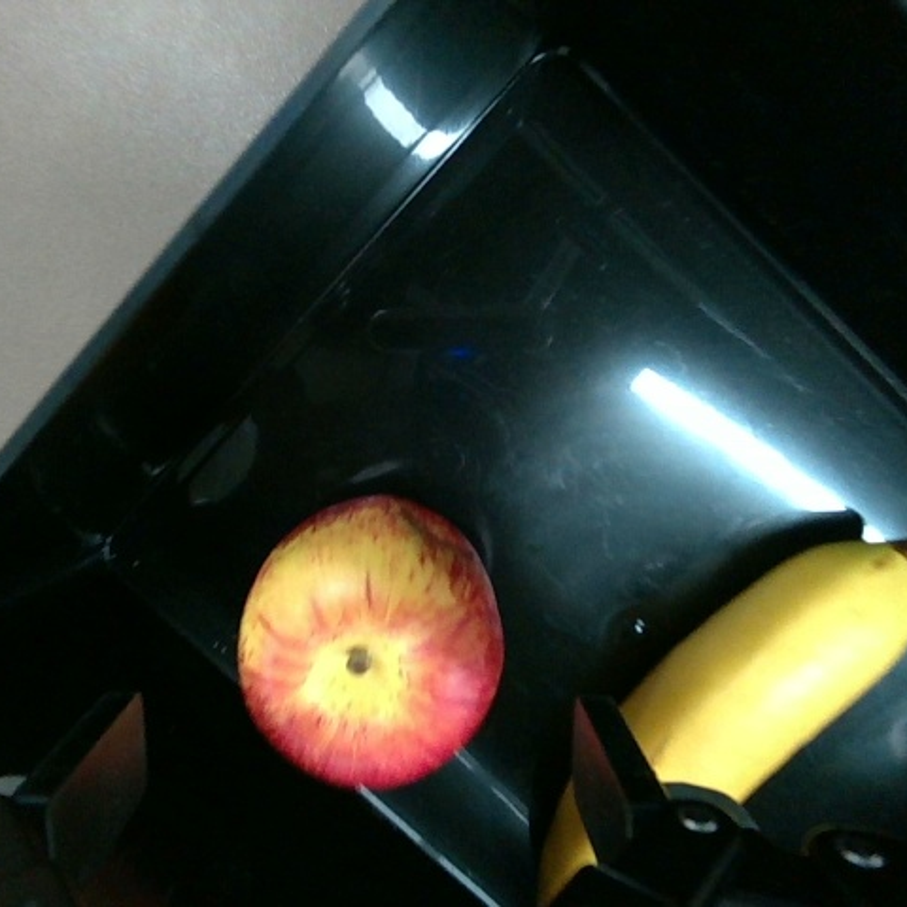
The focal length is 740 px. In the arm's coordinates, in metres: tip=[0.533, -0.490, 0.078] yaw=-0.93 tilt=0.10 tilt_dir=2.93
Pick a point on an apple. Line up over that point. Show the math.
Apple: pixel (371, 633)
Going straight down, the gripper lands at: (366, 711)
Error right in the picture ≈ 0.002 m
Error up in the picture ≈ 0.020 m
Picture right, in the arm's axes = (cos(yaw), sin(yaw)) = (cos(-0.93), sin(-0.93)) = (0.598, -0.802)
Picture up, in the arm's axes = (-sin(yaw), cos(yaw)) = (0.802, 0.598)
Move = error right * picture right + error up * picture up = 0.002 * (0.598, -0.802) + 0.020 * (0.802, 0.598) = (0.017, 0.010) m
Target = tip + move = (0.533, -0.490) + (0.017, 0.010) = (0.550, -0.480) m
Distance to move = sqrt(0.017^2 + 0.010^2) = 0.01972 m
Already lined up (within 0.02 m)? 0.01972 < 0.02, so yes
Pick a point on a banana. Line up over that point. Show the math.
Banana: pixel (817, 632)
Going straight down, the gripper lands at: (366, 711)
Error right in the picture ≈ 0.120 m
Error up in the picture ≈ 0.008 m
Picture right, in the arm's axes = (cos(yaw), sin(yaw)) = (cos(-0.93), sin(-0.93)) = (0.598, -0.802)
Picture up, in the arm's axes = (-sin(yaw), cos(yaw)) = (0.802, 0.598)
Move = error right * picture right + error up * picture up = 0.120 * (0.598, -0.802) + 0.008 * (0.802, 0.598) = (0.078, -0.091) m
Target = tip + move = (0.533, -0.490) + (0.078, -0.091) = (0.611, -0.581) m
Distance to move = sqrt(0.078^2 + (-0.091)^2) = 0.120 m
Already lined up (within 0.02 m)? 0.120 >= 0.02, so no
